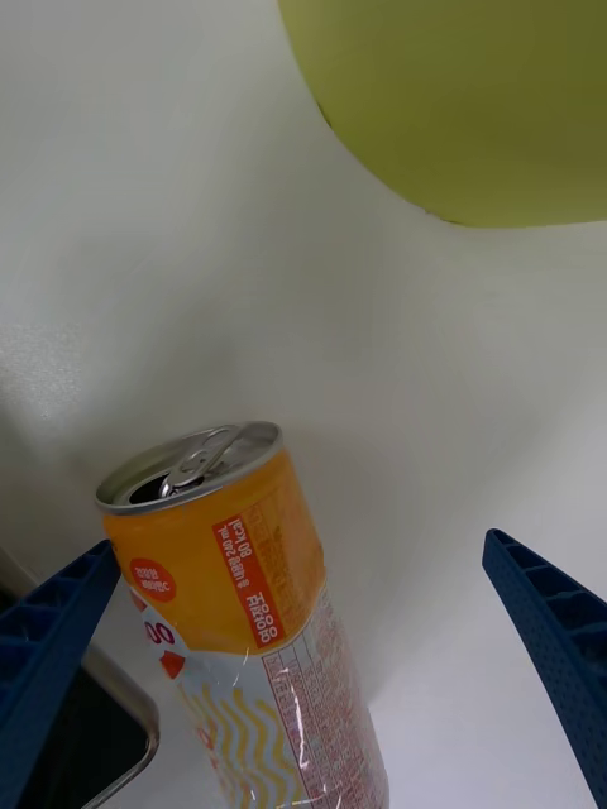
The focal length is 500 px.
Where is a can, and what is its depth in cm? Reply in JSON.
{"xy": [221, 558], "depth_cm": 11.5}
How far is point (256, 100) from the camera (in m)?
0.149
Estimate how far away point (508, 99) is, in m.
0.092
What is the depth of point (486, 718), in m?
0.213
